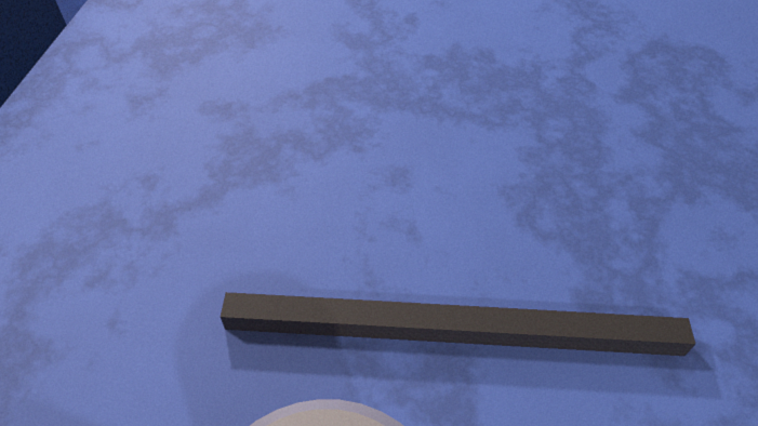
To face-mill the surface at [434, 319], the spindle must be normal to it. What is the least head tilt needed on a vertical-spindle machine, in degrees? 0 degrees
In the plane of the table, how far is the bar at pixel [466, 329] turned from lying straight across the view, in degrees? 3 degrees
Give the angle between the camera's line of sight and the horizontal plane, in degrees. 54 degrees
